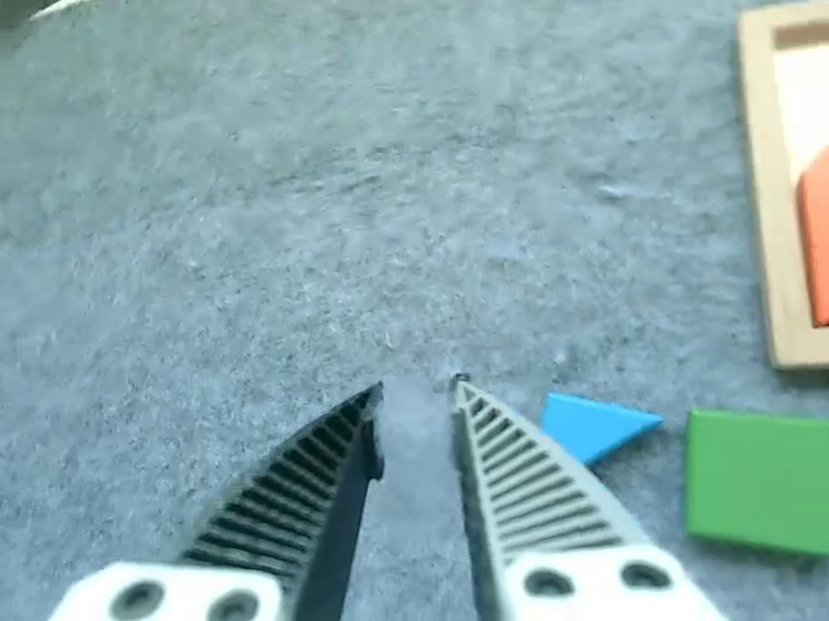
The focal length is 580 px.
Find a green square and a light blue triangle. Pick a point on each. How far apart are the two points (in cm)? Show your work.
Green square: pixel (758, 479), depth ≈ 15.6 cm
Light blue triangle: pixel (599, 424), depth ≈ 17.4 cm
Difference across the image ≈ 3.8 cm
Depth difference = 17.4 − 15.6 = 1.8 cm
Total distance = √(difference across the image² + depth difference²) = √(3.8² + 1.8²) = 4.2 cm
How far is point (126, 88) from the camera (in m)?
0.32
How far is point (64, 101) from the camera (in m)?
0.34
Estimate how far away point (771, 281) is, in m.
0.17
